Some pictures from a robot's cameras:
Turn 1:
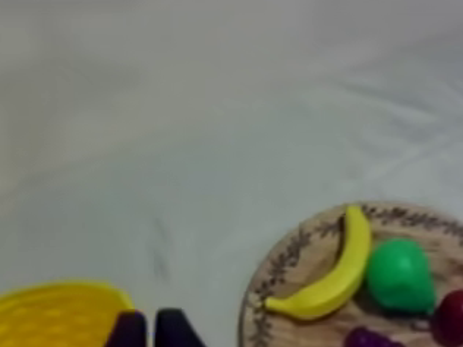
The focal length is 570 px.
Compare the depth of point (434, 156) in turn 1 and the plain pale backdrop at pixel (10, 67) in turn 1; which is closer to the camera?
plain pale backdrop at pixel (10, 67) in turn 1
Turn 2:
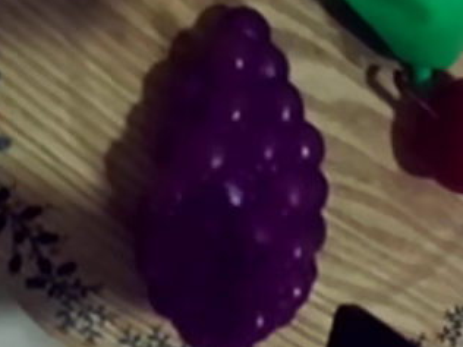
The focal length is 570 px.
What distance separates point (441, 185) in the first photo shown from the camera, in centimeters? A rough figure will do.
70
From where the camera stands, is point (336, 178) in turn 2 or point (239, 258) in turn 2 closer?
point (239, 258) in turn 2
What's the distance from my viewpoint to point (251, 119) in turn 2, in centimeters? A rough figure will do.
18
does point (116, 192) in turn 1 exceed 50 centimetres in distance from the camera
Yes.
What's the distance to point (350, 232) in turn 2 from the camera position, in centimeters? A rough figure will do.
25
